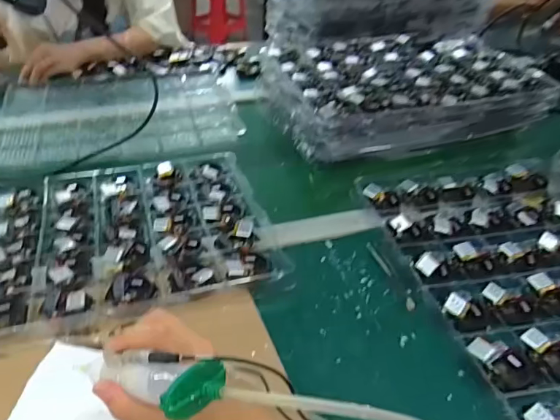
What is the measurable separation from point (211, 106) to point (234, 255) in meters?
0.430

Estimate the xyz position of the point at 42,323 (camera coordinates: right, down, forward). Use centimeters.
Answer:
(-25.2, 12.1, 45.4)

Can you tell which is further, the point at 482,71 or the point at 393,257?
the point at 482,71

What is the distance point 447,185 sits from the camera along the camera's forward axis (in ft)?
2.267

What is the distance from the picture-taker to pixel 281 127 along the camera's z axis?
0.869m

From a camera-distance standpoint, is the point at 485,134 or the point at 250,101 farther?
the point at 250,101

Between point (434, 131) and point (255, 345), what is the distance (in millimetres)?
521

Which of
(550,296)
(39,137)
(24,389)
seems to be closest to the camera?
(24,389)

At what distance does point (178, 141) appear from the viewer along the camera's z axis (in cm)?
80.3

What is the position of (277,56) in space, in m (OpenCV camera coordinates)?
(-0.007, -0.281, 0.864)

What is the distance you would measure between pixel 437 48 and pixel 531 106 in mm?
242

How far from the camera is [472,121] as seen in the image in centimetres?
81.5

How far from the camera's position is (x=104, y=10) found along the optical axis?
108.0 centimetres

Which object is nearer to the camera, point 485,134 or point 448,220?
point 448,220

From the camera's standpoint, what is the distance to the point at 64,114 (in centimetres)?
85.5

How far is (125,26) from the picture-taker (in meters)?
1.107

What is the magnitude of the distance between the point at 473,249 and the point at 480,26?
722 millimetres

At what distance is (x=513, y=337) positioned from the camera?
479 mm

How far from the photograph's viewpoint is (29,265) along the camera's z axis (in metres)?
0.527

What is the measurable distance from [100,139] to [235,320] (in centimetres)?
48.3

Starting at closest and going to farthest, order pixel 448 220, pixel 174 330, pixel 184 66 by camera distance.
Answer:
pixel 174 330 < pixel 448 220 < pixel 184 66

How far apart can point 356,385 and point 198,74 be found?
2.575 feet

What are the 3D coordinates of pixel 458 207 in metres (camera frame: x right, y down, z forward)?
(0.250, -0.001, 0.669)
